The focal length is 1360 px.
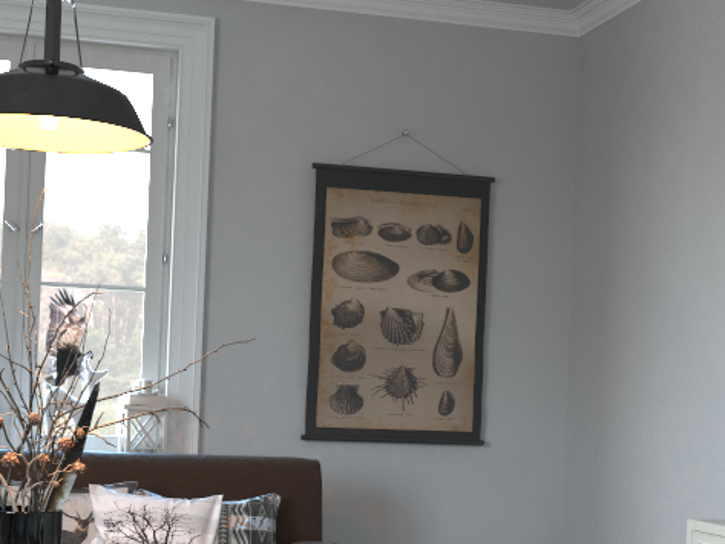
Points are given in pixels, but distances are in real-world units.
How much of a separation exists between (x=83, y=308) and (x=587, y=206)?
2.14m

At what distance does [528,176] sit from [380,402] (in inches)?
46.1

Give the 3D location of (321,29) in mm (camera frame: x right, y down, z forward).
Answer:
(-172, -995, 5708)

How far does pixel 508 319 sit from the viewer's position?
582 cm

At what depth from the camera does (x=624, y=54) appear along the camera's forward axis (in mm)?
5565

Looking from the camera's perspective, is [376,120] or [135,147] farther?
[376,120]

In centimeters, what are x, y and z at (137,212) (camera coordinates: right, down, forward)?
(-91, -24, 549)

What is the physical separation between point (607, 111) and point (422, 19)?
0.87 m

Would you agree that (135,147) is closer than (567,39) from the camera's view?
Yes

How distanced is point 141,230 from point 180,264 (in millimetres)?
210

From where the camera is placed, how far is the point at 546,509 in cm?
580

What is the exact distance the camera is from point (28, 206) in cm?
538

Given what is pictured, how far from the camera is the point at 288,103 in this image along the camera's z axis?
565cm

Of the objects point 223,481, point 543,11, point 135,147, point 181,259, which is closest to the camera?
point 135,147

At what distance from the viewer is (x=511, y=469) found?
18.9 feet

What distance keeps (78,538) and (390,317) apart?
1.75 metres

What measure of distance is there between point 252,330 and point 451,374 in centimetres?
86

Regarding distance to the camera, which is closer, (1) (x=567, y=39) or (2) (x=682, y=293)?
(2) (x=682, y=293)

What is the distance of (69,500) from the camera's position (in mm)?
4477

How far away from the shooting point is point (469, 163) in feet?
19.1

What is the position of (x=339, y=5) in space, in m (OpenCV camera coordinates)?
(-0.10, -1.10, 5.72)

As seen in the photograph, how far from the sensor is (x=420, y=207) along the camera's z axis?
572 centimetres

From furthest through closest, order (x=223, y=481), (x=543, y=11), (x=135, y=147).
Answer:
(x=543, y=11), (x=223, y=481), (x=135, y=147)
